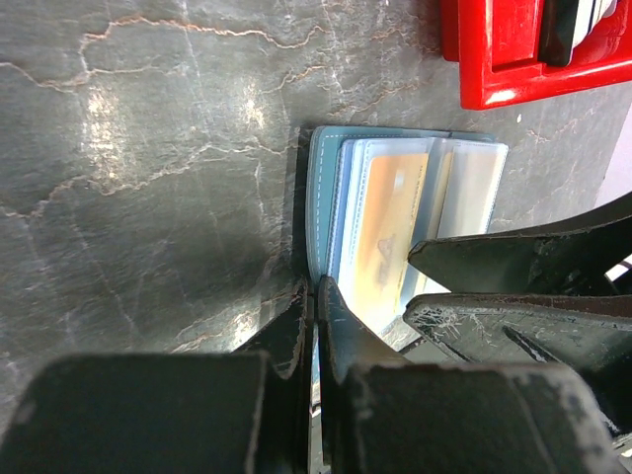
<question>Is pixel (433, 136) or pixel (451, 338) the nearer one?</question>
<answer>pixel (451, 338)</answer>
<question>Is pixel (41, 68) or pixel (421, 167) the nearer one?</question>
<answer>pixel (41, 68)</answer>
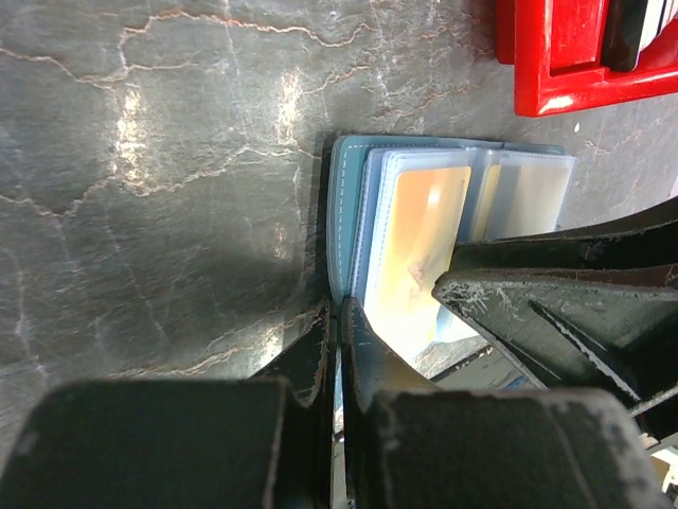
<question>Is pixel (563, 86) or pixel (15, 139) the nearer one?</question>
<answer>pixel (15, 139)</answer>
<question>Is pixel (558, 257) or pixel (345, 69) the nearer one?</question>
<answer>pixel (345, 69)</answer>
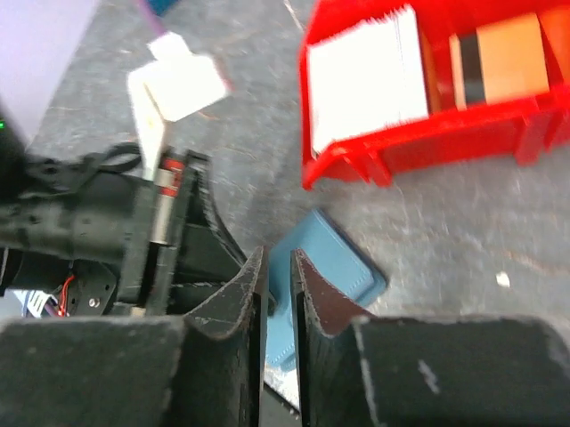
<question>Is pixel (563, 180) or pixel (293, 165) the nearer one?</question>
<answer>pixel (563, 180)</answer>
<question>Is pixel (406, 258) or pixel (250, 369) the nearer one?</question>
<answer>pixel (250, 369)</answer>
